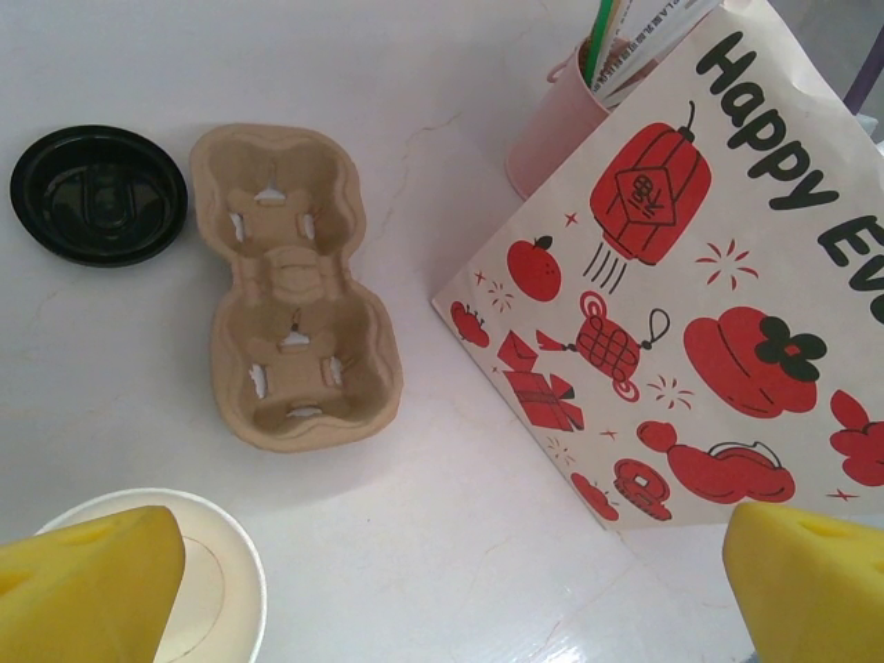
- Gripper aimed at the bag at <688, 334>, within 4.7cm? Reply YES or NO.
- NO.
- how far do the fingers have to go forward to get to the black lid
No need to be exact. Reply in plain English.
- The forward distance from the fingertips along the gripper's pointing direction to the black lid is 27cm.
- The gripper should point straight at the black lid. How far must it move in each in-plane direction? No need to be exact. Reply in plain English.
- The sideways and vertical offset from the gripper's axis to the black lid is 22cm to the left and 0cm up.
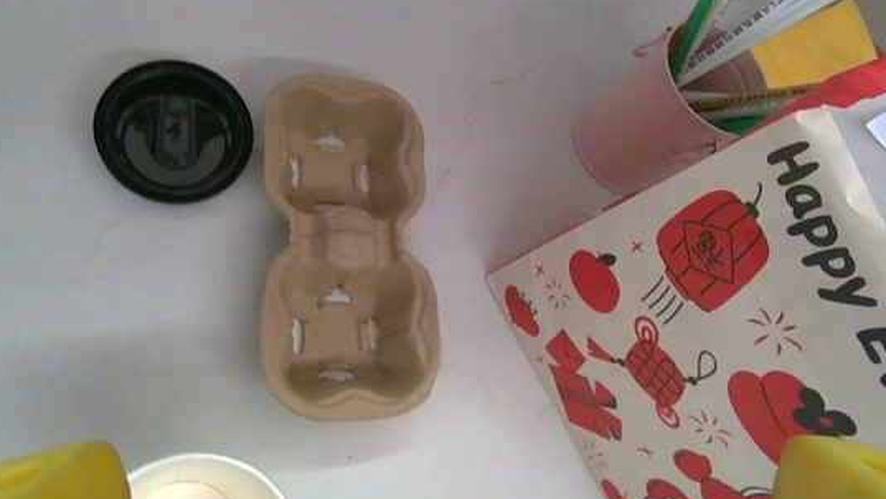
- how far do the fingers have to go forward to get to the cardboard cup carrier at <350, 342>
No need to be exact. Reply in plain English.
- The forward distance from the fingertips along the gripper's pointing direction to the cardboard cup carrier at <350, 342> is 27cm.
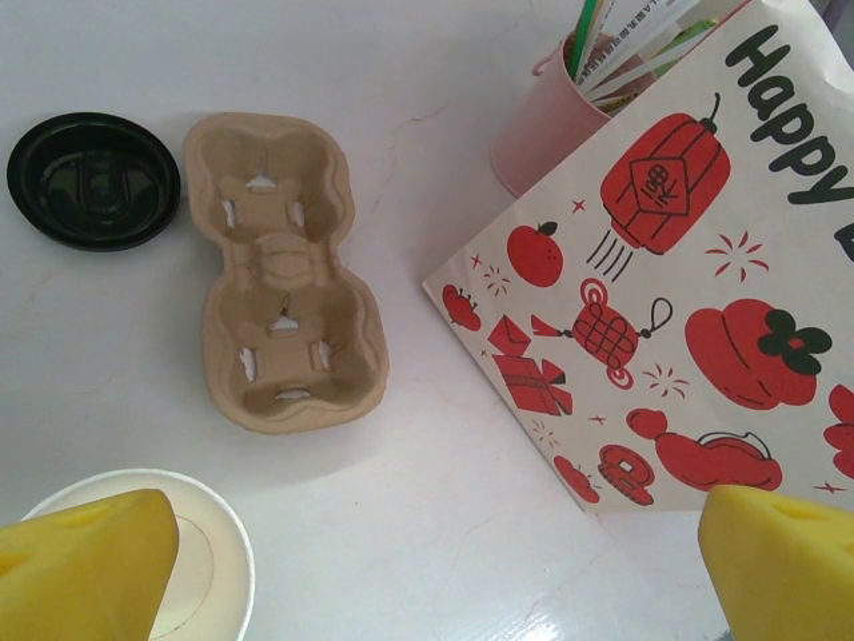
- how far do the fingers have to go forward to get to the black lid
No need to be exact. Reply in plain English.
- The forward distance from the fingertips along the gripper's pointing direction to the black lid is 26cm.
